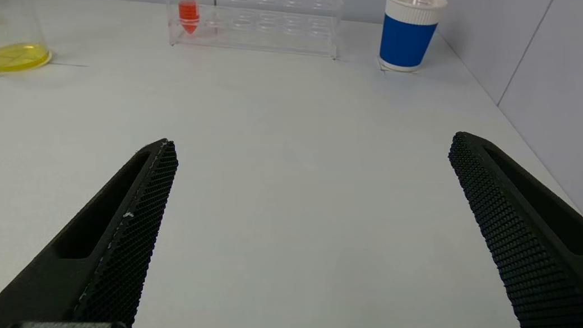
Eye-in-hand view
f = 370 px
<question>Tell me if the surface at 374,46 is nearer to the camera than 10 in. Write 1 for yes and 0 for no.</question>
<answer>0</answer>
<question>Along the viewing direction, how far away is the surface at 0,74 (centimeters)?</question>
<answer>Depth: 41.0 cm.</answer>
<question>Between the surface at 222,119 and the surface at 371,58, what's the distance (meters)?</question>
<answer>Roughly 0.264 m in a straight line.</answer>
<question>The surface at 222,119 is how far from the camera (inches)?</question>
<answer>The camera is 14.9 in from the surface at 222,119.</answer>
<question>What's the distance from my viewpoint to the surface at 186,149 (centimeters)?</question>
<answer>It's about 33.4 cm away.</answer>
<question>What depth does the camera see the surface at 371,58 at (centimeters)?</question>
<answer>Maybe 53.1 cm.</answer>
